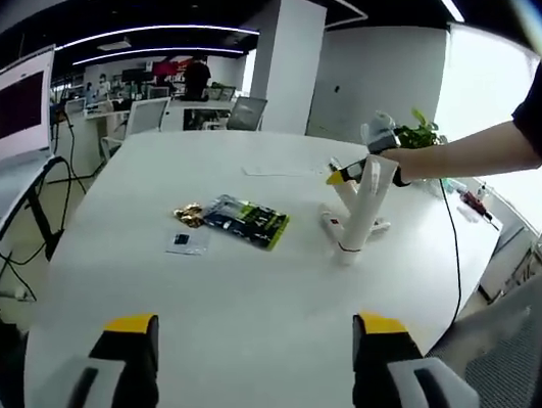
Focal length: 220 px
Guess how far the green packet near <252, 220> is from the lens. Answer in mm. Around 405mm
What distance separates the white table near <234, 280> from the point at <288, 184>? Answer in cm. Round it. Around 36cm
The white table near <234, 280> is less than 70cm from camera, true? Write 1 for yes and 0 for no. 1
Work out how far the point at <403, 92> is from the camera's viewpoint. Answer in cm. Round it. Around 216cm
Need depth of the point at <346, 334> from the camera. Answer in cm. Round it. Around 23cm
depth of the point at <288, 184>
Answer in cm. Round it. Around 59cm
